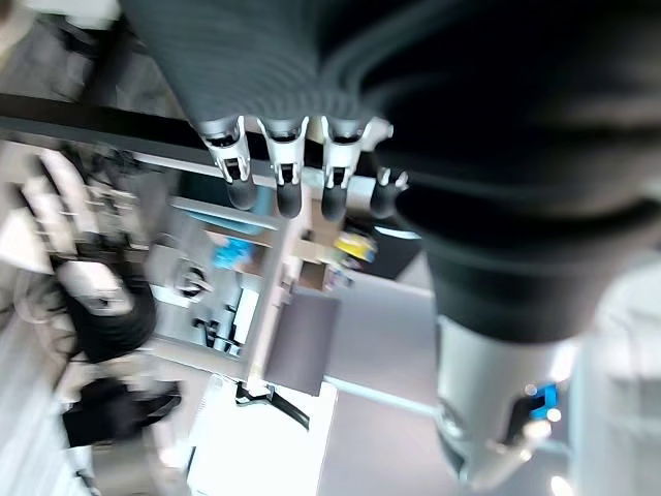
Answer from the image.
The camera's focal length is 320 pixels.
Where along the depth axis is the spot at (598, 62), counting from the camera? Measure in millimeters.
About 34 millimeters

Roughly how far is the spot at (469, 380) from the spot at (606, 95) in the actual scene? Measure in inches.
About 4.0 inches

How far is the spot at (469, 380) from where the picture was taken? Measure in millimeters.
About 116 millimeters

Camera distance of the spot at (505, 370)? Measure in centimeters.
About 10.3 centimeters

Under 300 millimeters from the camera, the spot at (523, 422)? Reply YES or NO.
YES

